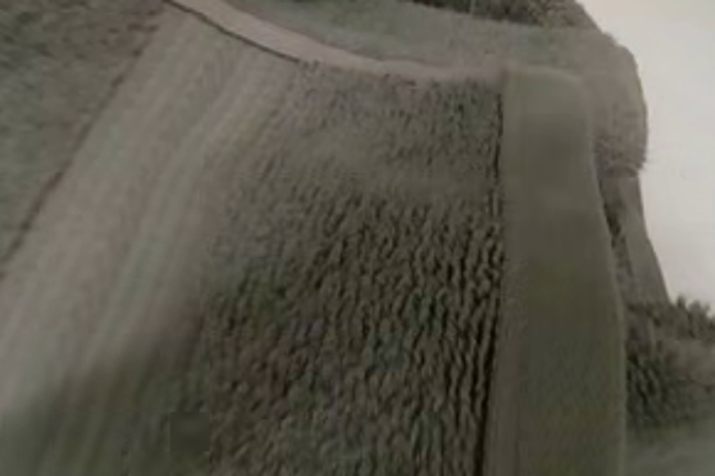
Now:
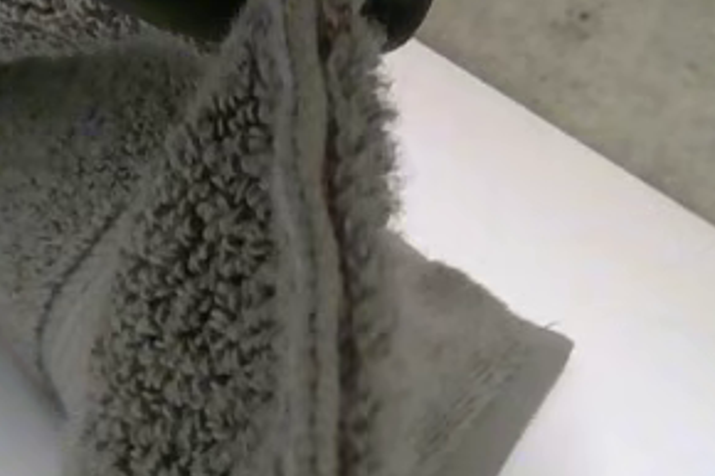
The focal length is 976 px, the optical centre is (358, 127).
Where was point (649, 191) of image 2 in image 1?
out of view
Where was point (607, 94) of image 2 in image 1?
out of view
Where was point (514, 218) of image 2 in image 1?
out of view
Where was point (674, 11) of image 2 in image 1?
out of view
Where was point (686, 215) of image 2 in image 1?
out of view
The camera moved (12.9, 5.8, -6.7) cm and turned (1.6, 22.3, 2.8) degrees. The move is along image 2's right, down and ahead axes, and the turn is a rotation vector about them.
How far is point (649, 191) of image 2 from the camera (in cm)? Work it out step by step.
Match in image 1: out of view, so can't triangulate
Depth by eye ≈ 65.2 cm
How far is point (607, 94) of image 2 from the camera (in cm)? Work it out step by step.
Match in image 1: out of view, so can't triangulate
Depth by eye ≈ 68.0 cm
